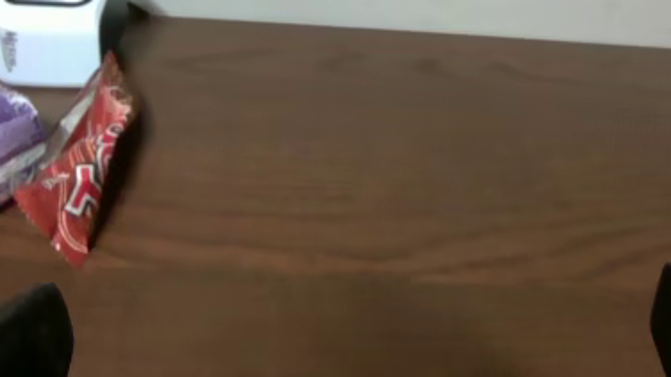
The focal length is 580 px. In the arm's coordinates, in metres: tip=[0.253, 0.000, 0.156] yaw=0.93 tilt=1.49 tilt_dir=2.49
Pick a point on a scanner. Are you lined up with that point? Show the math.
Scanner: at (54, 11)
Spot straight below the gripper: below the image
Offset right in the image ≈ -0.224 m
Offset up in the image ≈ 0.363 m
Image right, in the arm's axes = (cos(yaw), sin(yaw)) = (cos(0.93), sin(0.93)) = (0.598, 0.802)
Image up, in the arm's axes = (-sin(yaw), cos(yaw)) = (-0.802, 0.598)
Move = offset right · image right + offset up · image up = -0.224 · (0.598, 0.802) + 0.363 · (-0.802, 0.598) = (-0.425, 0.037) m
Target = tip + move = (0.253, 0.000) + (-0.425, 0.037) = (-0.172, 0.037) m
Distance to move = √((-0.425)² + 0.037²) = 0.427 m
Lined up (within 0.02 m)? 0.427 ≥ 0.02, so no
